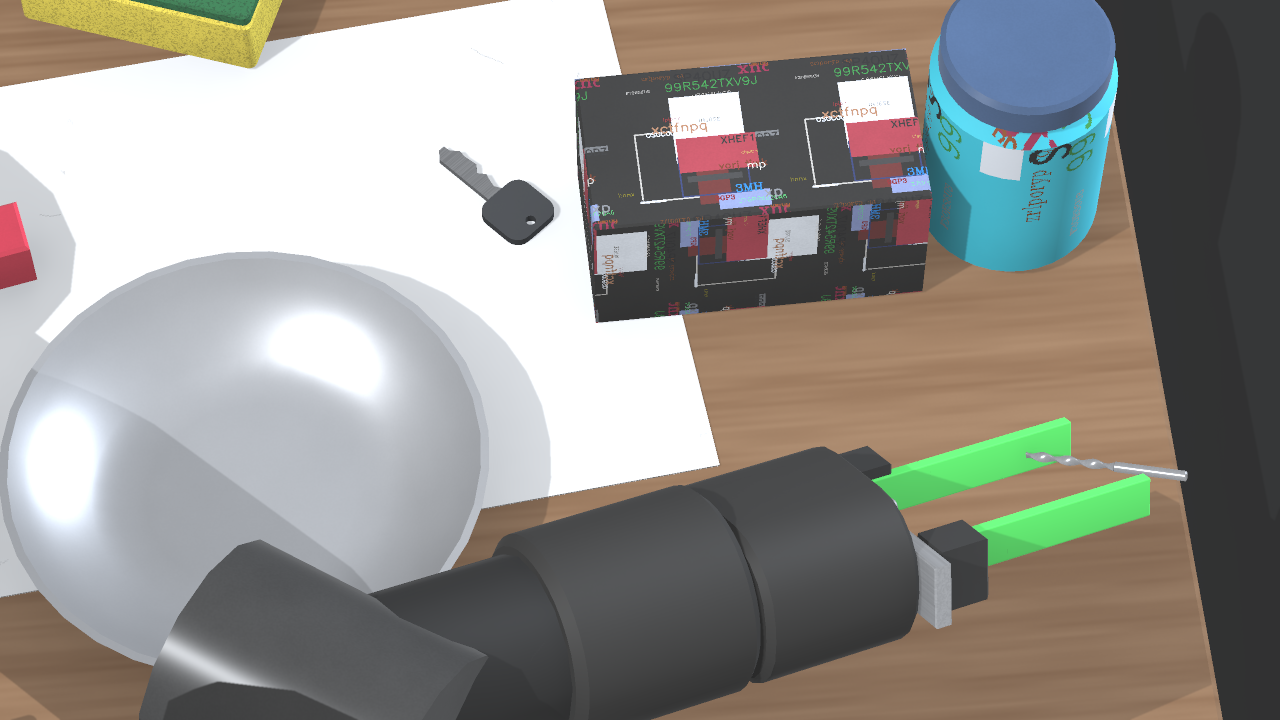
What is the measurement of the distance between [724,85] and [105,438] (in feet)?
0.848

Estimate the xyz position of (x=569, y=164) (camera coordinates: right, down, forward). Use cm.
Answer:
(-2.7, -7.4, 151.5)

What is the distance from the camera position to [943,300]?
1.484 m

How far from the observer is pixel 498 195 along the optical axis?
1504 mm

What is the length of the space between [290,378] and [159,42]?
0.161 meters

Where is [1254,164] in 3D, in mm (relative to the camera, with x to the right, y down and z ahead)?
(227, -72, 1476)

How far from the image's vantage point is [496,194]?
150.4cm

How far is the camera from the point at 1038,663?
4.614 feet

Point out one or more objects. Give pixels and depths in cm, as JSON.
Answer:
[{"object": "box", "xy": [752, 185], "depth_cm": 143.3}, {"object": "key", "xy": [503, 202], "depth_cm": 150.2}]

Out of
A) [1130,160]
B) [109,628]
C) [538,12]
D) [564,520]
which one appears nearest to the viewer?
[564,520]

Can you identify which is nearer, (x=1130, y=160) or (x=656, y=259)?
(x=656, y=259)

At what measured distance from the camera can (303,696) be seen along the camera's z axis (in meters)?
1.142

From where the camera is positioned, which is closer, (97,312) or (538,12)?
(97,312)

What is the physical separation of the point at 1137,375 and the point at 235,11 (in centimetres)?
36.5

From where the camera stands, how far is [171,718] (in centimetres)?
115.5

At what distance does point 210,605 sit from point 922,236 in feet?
1.283

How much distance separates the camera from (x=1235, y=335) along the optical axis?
1.538m

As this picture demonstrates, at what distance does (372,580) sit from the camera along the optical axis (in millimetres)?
1413
